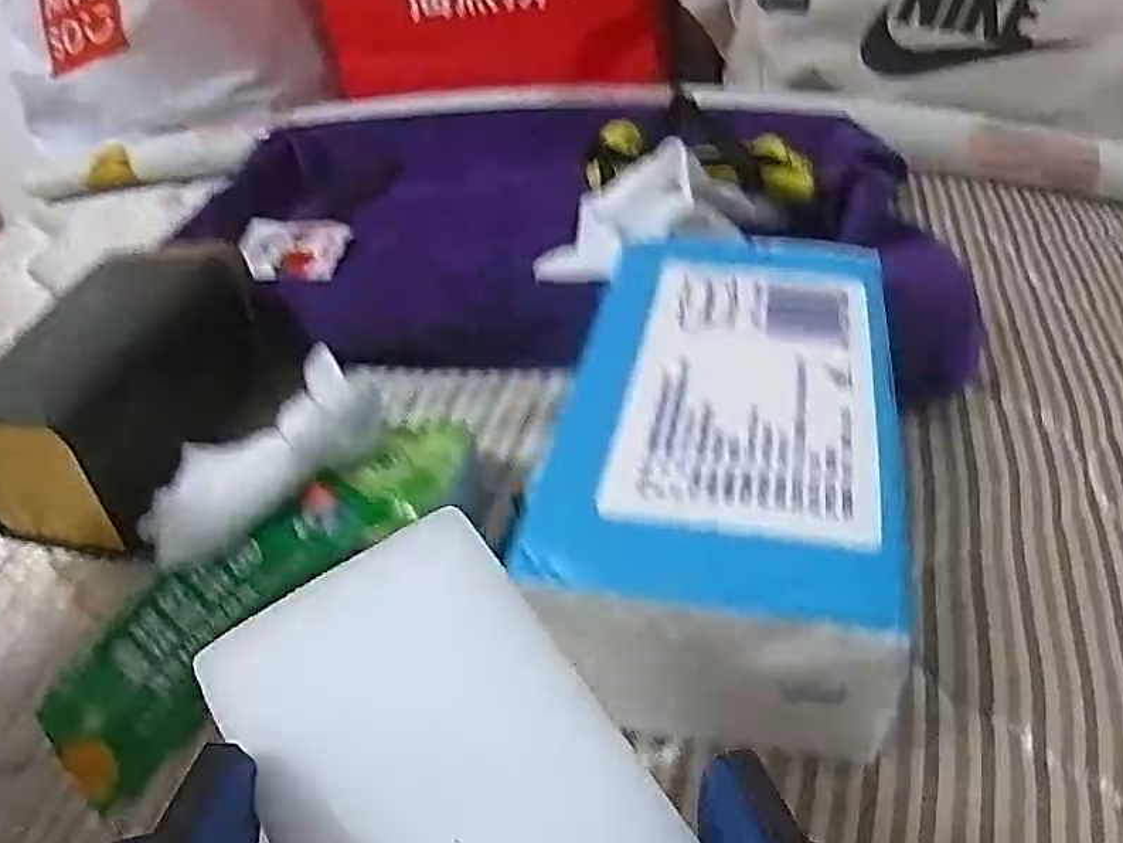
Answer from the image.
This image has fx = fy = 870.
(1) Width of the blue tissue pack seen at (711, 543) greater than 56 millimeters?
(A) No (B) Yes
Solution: B
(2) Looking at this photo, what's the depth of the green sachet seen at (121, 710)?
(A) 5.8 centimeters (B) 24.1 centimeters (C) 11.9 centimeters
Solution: B
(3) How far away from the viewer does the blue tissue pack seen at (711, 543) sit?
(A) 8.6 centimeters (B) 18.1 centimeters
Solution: B
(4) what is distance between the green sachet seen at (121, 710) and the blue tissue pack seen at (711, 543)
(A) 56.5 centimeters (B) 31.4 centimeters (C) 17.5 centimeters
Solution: C
